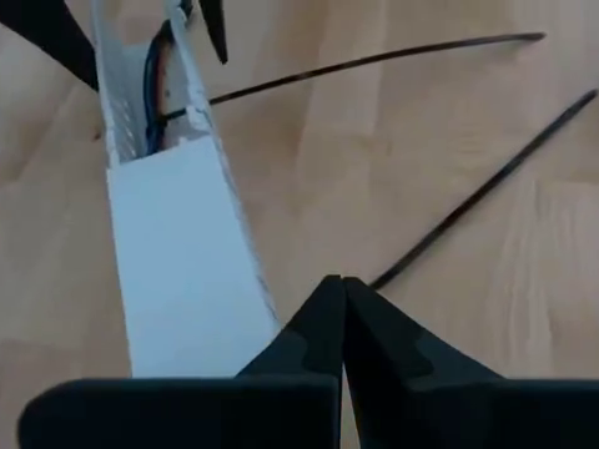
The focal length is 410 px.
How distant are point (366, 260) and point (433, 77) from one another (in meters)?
0.14

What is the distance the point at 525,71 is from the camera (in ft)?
0.84

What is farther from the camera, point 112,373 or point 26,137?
point 26,137

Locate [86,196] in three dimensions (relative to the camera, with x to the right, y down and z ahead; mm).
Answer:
(-131, -17, 249)

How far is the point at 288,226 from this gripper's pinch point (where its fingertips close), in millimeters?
115

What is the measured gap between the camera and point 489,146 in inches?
9.14

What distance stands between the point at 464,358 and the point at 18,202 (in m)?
0.28

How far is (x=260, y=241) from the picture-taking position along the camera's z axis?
0.720 ft

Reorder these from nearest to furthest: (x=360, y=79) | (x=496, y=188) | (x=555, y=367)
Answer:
(x=555, y=367) → (x=496, y=188) → (x=360, y=79)

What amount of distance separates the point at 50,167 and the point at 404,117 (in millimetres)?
230

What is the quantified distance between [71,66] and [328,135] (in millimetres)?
151

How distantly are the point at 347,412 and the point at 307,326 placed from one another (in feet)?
0.38

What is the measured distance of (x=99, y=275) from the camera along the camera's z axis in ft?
0.72

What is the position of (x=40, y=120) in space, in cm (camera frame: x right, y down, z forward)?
(-18.5, -7.5, 28.9)

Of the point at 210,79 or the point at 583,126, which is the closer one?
the point at 583,126

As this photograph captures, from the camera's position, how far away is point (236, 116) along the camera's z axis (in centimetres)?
26.7

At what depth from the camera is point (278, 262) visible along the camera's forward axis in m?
0.21

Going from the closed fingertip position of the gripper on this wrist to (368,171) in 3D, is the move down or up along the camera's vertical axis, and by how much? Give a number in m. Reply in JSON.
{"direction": "up", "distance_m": 0.049}

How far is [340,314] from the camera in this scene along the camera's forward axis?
0.08 metres

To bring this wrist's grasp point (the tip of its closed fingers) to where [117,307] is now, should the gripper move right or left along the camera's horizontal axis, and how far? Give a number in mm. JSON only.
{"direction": "left", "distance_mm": 106}

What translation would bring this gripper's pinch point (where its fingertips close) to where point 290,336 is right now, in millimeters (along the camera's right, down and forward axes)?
(-13, 1, -37)

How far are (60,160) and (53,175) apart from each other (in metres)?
0.01

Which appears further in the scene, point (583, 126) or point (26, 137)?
point (26, 137)

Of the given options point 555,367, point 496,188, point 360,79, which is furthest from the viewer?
point 360,79

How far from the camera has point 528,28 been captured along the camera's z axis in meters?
0.28

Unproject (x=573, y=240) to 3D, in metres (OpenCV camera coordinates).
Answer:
(0.136, 0.008, 0.199)

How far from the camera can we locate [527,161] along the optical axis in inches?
8.81
